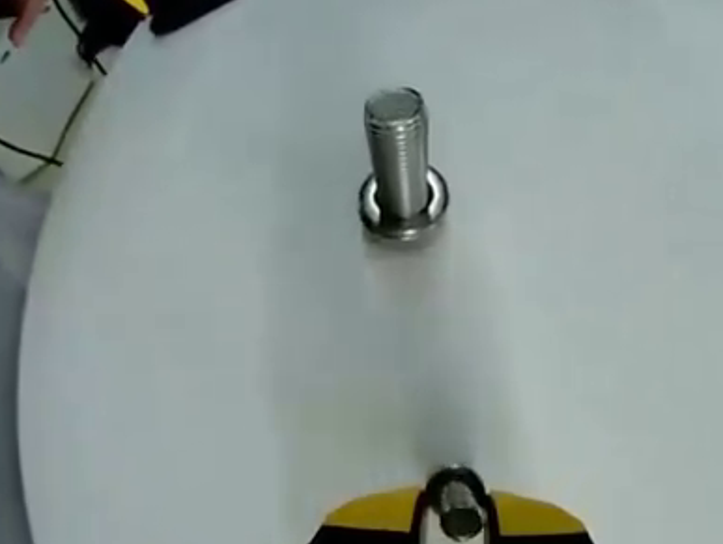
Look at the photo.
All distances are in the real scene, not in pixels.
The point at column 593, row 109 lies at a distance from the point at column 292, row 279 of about 19.0 cm.
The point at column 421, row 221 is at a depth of 15.2 cm.
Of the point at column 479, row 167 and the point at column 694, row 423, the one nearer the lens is the point at column 694, row 423.
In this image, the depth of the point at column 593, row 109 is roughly 19.0 cm.
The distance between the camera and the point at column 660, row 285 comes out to 14.1 cm.
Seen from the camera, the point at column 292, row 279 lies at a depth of 17.1 cm.
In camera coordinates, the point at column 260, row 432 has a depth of 14.6 cm.
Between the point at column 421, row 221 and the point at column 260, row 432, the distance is 10.5 cm.
